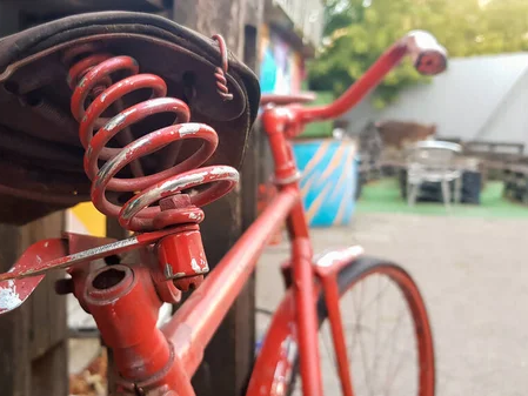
distance camera to the red painted metal tube located at 222,284:
1.076 meters
the spot at 193,330-to-bicycle handlebar located at 376,73 depth gap:
0.376 meters
distance camera to the spot at 168,228:
0.822 meters
